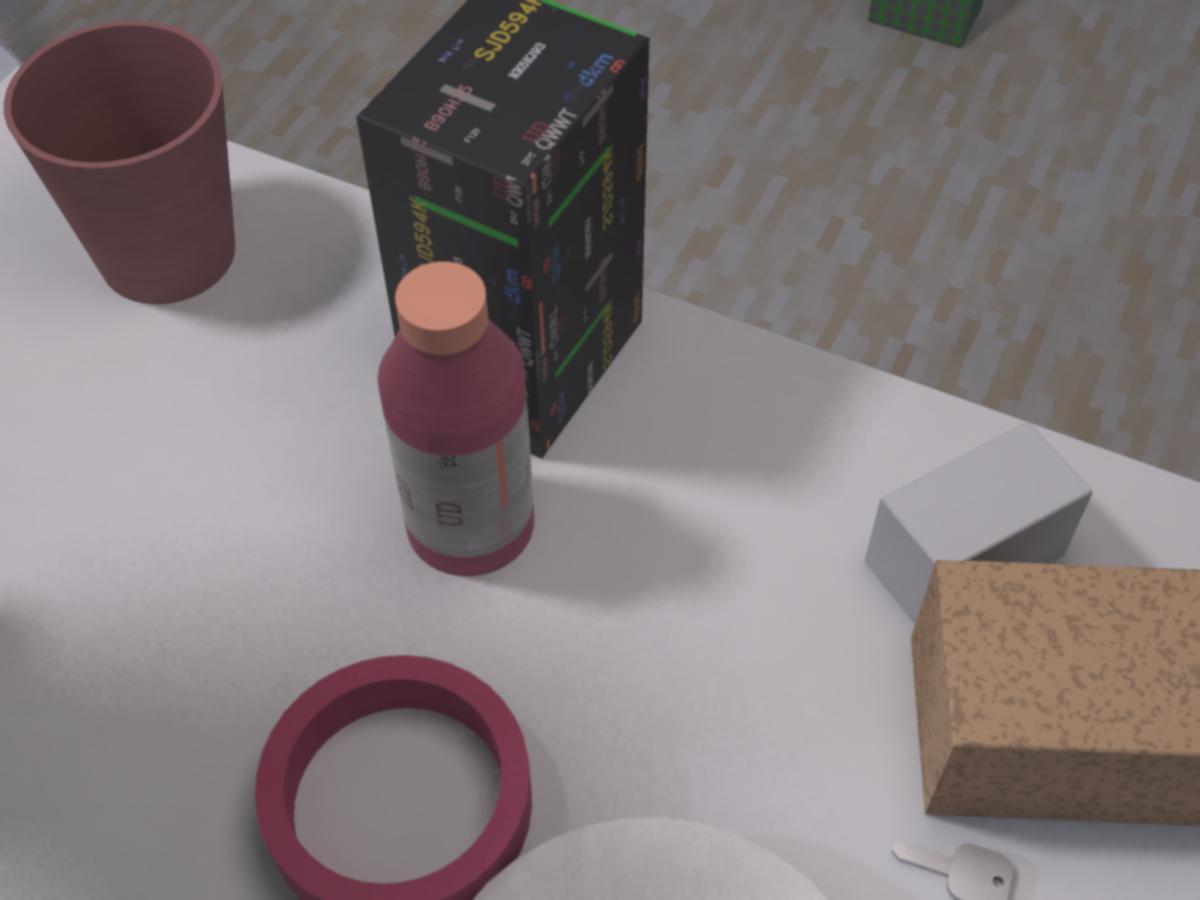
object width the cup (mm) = 81
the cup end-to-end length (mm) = 119
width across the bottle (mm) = 51
